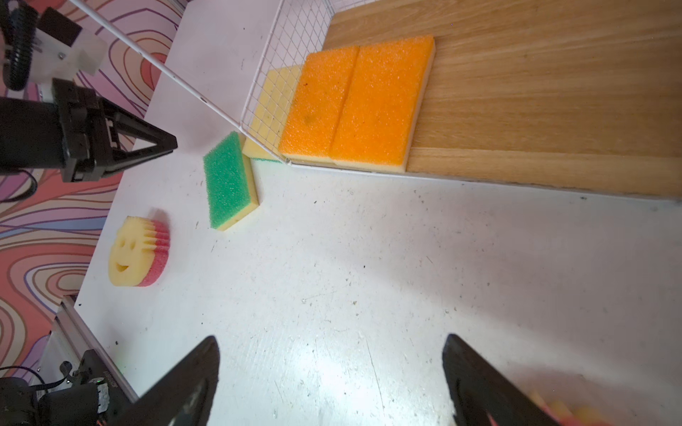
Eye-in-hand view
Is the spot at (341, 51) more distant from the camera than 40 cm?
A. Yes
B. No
B. No
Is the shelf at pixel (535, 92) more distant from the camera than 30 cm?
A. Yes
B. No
B. No
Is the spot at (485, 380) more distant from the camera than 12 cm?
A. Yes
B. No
B. No
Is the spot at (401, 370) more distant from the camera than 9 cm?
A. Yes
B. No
A. Yes
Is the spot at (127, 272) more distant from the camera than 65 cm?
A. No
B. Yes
A. No
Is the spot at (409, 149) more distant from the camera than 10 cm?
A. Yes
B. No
A. Yes
